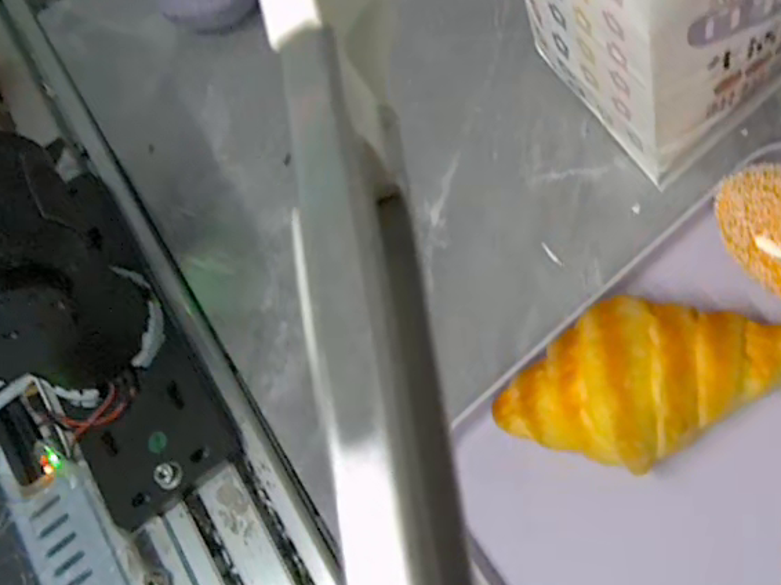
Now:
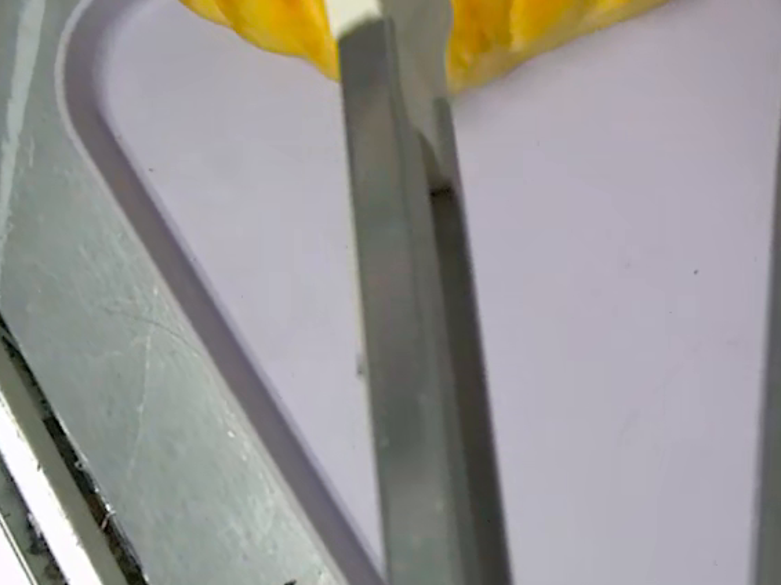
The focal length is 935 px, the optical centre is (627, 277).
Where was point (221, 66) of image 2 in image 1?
[518, 463]
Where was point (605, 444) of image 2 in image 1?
out of view
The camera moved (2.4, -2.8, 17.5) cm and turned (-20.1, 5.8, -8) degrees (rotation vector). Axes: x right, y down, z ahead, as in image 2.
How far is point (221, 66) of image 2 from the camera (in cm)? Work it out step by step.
In image 1: (518, 463)
Lens distortion: small, but non-square pixels can throw off triangulation
Depth by eye ≈ 28.9 cm
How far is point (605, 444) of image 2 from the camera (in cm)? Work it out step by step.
In image 1: out of view, so can't triangulate
Depth by eye ≈ 28.8 cm
